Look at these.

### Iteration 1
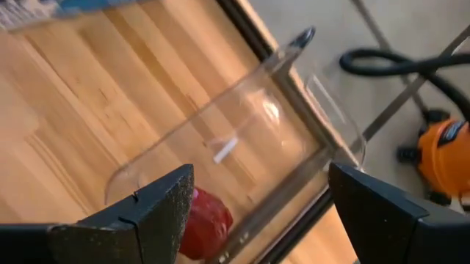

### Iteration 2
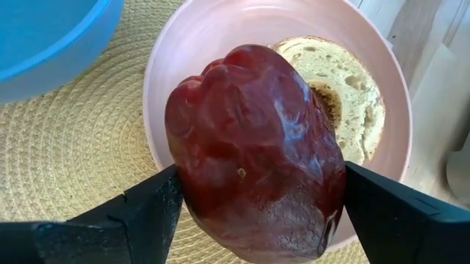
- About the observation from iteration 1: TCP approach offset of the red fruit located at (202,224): 0.11 meters
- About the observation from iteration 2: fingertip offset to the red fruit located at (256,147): left: 0.00 meters, up: 0.02 meters, back: 0.03 meters
